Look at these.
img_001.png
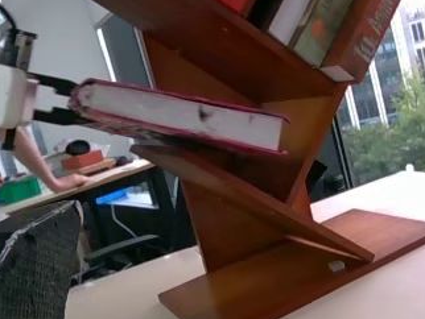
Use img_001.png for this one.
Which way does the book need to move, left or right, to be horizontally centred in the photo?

Right

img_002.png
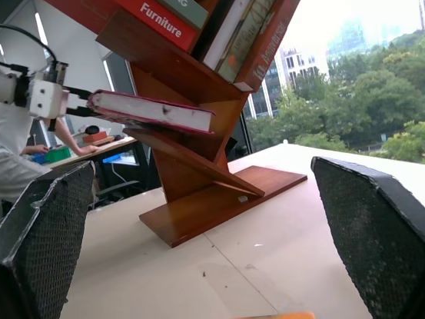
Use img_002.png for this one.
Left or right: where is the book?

Left

